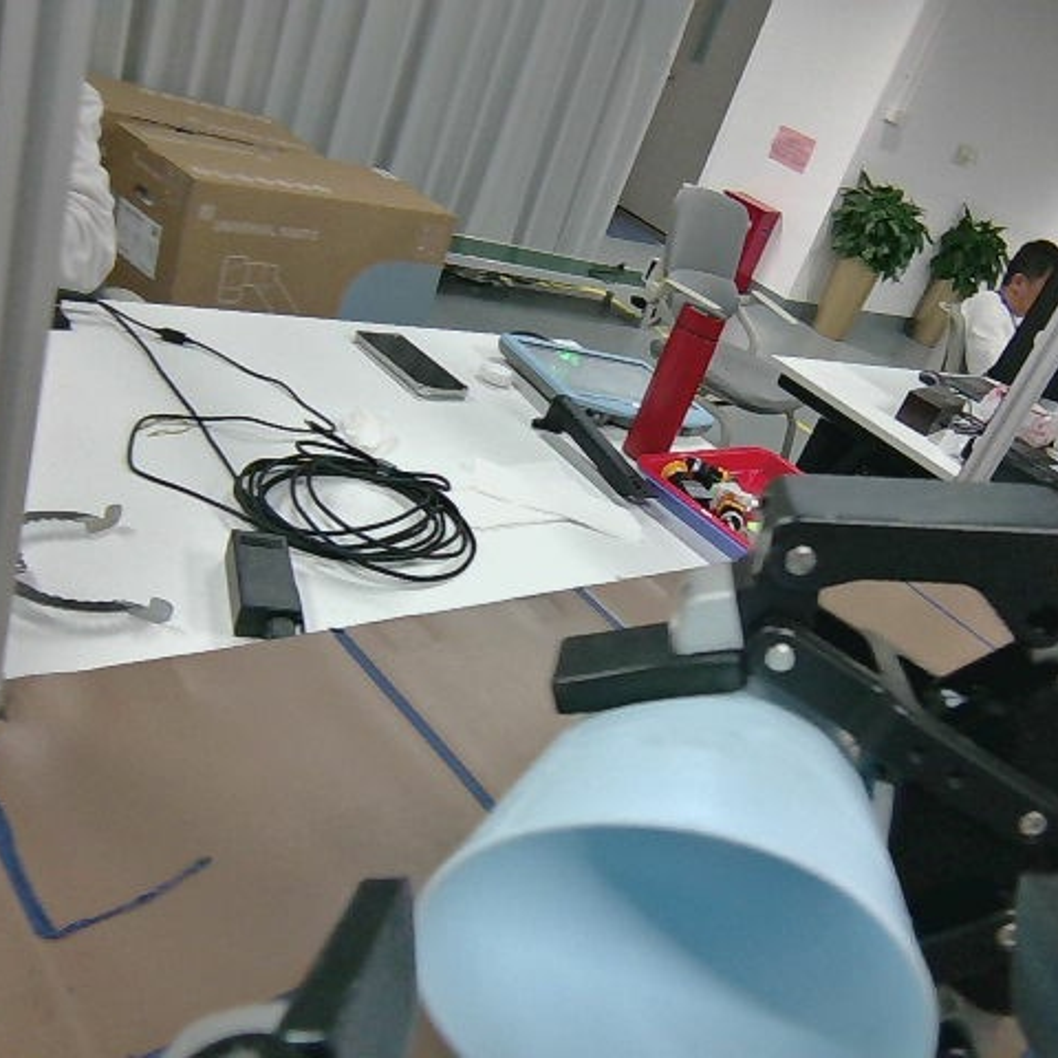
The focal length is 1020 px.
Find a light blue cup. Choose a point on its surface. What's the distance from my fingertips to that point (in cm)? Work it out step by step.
Where the fingertips would meet: pixel (726, 899), depth ≈ 16.0 cm
Light blue cup: pixel (677, 891), depth ≈ 15.7 cm
Ahead = object depth - fingertip depth = 15.7 - 16.0 = -0.3 cm
Right of the fingertips ≈ -0.8 cm
Down from the fingertips ≈ -0.3 cm
Total distance = √(ahead² + right² + down²) = √((-0.3)² + (-0.8)² + (-0.3)²) = 0.9 cm
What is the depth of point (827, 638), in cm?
20.1
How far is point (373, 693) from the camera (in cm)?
66.3
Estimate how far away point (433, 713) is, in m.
0.670
